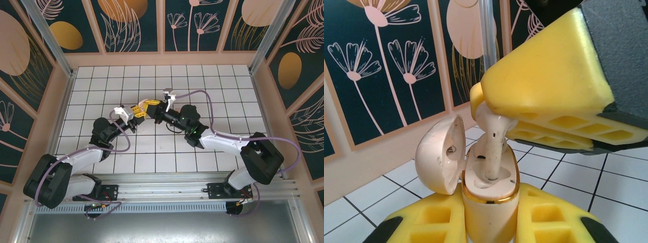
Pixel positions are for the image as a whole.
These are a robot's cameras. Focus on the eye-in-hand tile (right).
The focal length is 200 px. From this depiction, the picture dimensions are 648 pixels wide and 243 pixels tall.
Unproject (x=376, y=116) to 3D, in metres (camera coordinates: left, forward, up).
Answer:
(0.289, 0.529, 0.017)

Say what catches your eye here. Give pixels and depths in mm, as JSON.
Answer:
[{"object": "small round pink case", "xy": [489, 205], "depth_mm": 65}, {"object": "gold-rimmed lid", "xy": [439, 154], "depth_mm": 67}]

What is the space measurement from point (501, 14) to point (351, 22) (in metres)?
0.529

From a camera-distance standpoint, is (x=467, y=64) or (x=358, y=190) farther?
(x=467, y=64)

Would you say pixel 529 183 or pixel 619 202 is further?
pixel 529 183

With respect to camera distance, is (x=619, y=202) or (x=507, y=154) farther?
(x=619, y=202)

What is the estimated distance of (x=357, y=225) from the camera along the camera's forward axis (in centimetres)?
39.6

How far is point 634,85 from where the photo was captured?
60mm

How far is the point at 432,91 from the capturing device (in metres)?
0.663

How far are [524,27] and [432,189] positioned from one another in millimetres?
797

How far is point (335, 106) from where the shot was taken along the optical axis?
45.4 cm

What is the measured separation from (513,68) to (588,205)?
1.366 feet

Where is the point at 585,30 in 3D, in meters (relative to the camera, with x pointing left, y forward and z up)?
(-0.031, 0.061, 0.028)

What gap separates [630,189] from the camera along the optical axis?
0.418 metres

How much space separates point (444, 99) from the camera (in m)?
0.712

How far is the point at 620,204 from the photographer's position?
0.384 metres

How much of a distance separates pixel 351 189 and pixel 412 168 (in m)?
0.155

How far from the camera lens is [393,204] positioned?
445mm
